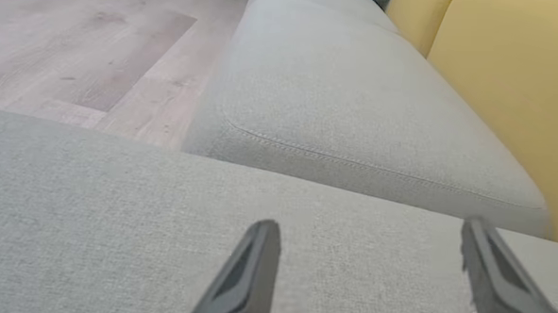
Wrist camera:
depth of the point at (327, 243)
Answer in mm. 346
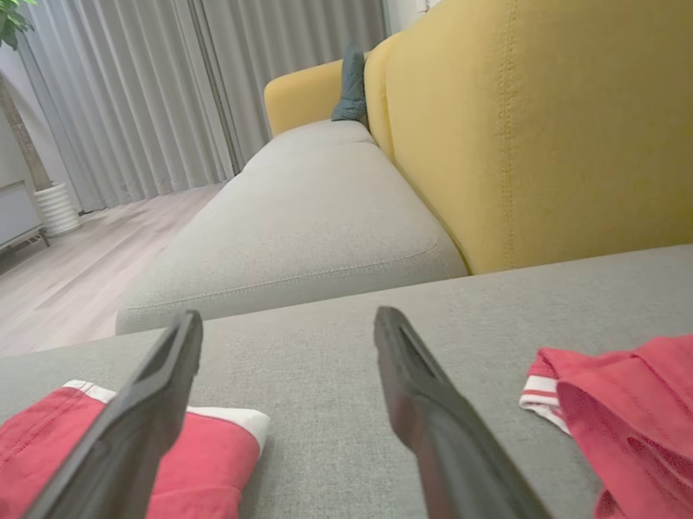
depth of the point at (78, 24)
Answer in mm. 3289
